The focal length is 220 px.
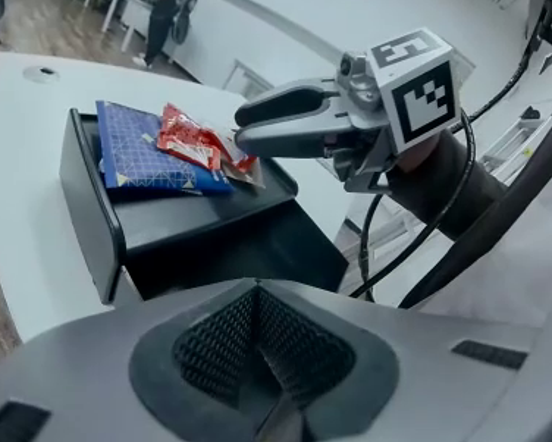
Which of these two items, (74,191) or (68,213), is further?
(68,213)

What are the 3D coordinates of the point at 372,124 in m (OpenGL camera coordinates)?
(0.074, 0.070, -0.151)

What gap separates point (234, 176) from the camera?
0.223 metres

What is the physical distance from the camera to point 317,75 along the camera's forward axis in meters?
2.139

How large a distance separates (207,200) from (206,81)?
3261 mm

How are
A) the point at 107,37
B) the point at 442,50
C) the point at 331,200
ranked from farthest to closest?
the point at 107,37 → the point at 331,200 → the point at 442,50

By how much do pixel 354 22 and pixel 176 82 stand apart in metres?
2.374

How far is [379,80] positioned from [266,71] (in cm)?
277.9

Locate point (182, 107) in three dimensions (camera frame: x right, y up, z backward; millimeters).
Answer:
(-206, 245, -420)

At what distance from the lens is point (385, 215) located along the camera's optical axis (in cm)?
234.2

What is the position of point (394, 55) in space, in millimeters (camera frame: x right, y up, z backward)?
(97, 124, -134)

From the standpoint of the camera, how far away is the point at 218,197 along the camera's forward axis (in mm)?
192

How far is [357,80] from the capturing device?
16.2 cm

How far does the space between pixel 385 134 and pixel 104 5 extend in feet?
17.828

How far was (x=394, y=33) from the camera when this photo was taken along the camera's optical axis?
5.347 ft

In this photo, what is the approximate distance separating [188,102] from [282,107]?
36.9 centimetres

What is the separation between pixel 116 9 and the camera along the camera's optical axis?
2.289 metres

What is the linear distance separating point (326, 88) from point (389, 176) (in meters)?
0.121

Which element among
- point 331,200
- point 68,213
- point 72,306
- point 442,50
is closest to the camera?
point 442,50

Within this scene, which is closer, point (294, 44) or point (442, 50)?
point (442, 50)

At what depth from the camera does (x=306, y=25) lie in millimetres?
1885

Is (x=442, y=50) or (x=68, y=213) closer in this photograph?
(x=442, y=50)

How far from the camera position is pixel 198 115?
1.466ft
